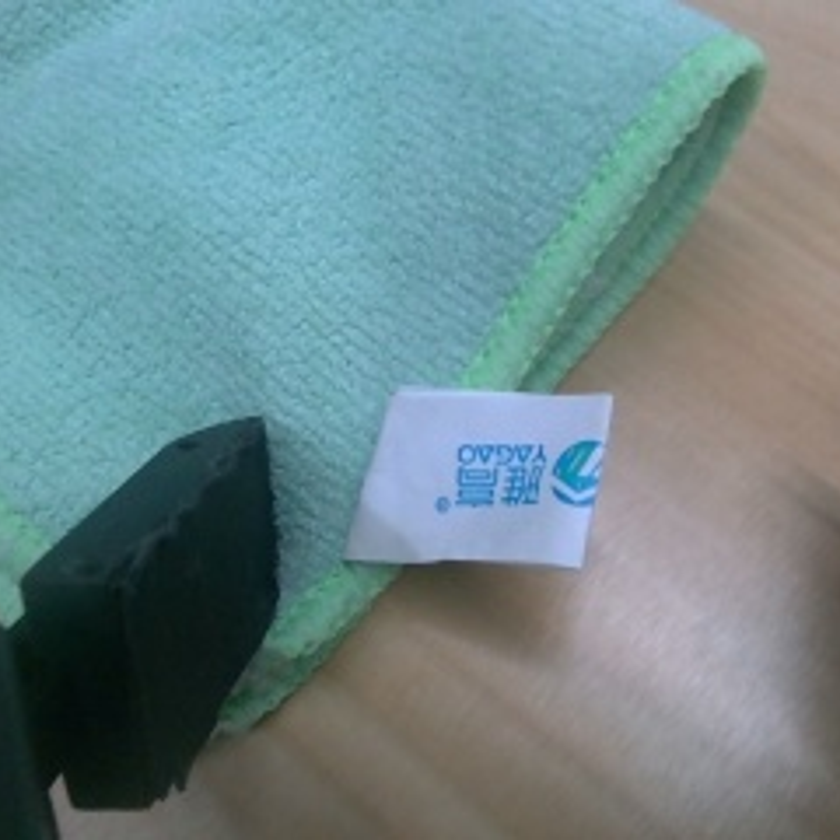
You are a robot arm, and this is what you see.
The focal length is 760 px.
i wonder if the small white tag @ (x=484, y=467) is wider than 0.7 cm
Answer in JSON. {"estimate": true}
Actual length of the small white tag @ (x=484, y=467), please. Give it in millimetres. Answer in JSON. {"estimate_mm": 26}
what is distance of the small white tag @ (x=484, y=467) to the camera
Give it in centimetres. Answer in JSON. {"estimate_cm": 8.4}
